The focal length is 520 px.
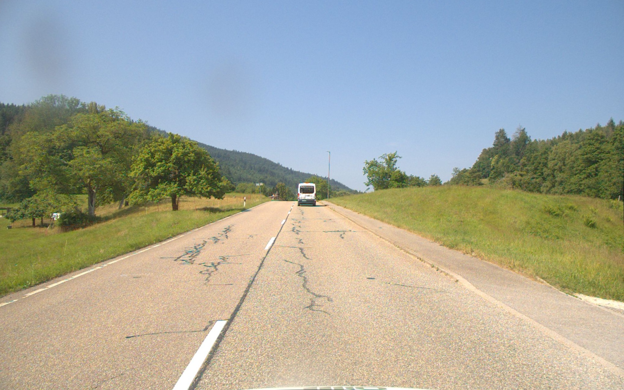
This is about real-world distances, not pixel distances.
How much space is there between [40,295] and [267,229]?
14.2m

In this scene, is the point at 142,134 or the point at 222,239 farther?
the point at 142,134

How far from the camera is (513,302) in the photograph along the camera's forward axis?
7.82 metres

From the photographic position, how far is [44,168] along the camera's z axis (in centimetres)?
5188

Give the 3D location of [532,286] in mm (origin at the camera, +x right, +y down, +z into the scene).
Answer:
(3729, 1554, 9075)

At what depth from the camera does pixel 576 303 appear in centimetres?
788

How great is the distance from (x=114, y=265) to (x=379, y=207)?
966 inches

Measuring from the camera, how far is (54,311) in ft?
24.2

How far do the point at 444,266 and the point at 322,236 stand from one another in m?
8.52

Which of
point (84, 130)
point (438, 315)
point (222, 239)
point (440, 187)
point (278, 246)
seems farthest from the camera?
point (84, 130)

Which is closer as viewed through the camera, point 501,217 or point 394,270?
point 394,270

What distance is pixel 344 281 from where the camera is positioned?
30.9ft

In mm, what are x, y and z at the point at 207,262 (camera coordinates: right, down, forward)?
(-2553, 1566, 12242)

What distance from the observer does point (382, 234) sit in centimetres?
1925

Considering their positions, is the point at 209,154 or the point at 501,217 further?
the point at 209,154

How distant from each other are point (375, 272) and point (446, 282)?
1642mm

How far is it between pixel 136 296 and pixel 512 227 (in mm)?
17864

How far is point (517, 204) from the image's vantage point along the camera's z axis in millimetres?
29458

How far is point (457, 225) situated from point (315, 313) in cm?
1665

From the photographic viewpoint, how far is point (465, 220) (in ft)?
80.2

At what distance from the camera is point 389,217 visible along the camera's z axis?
27.1 metres

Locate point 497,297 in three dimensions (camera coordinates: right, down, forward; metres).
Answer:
(2.77, 1.55, 8.05)

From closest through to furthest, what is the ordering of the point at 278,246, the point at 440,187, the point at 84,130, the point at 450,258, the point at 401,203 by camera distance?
the point at 450,258 < the point at 278,246 < the point at 401,203 < the point at 440,187 < the point at 84,130
